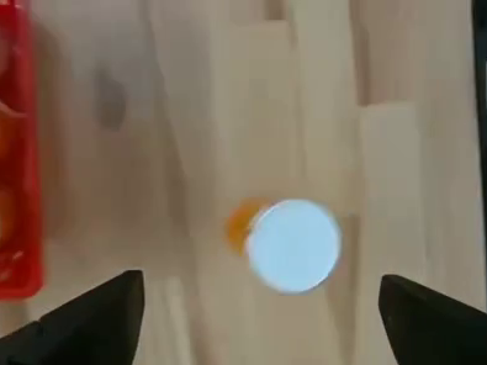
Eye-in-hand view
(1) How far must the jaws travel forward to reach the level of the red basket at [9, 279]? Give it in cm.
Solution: 5.9 centimeters
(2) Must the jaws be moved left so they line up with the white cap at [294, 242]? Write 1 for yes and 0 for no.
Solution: 0
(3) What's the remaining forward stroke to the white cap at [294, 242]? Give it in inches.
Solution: 3.1 inches
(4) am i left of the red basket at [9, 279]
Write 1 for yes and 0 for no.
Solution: 0
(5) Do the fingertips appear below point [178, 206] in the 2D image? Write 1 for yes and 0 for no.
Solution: 1
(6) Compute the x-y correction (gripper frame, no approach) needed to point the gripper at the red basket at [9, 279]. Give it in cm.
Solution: 10.9 centimeters left, 2.7 centimeters down
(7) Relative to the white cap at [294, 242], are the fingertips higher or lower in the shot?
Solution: lower
